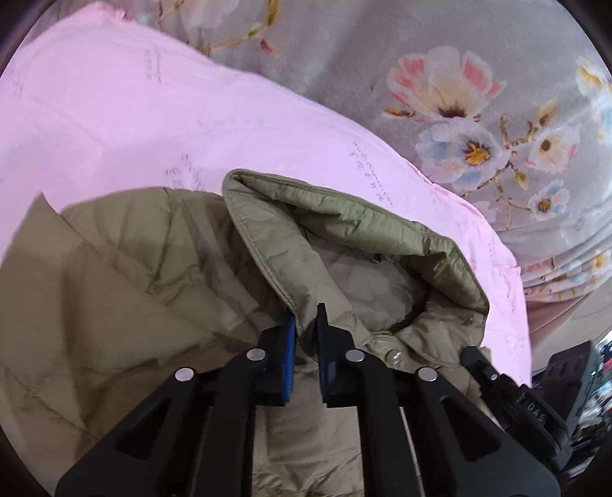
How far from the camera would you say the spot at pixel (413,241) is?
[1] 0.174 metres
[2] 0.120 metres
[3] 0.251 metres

[1] 0.174 metres

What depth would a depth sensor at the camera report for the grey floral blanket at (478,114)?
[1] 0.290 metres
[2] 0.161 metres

[1] 0.290 metres

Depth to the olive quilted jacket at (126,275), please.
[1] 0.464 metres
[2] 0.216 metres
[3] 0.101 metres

[3] 0.101 metres

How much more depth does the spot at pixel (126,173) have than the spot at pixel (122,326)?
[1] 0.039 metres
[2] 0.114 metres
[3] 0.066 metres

[3] 0.066 metres

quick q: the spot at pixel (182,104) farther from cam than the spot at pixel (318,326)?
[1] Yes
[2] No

[1] Yes

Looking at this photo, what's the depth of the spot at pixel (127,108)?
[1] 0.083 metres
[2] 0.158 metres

[2] 0.158 metres

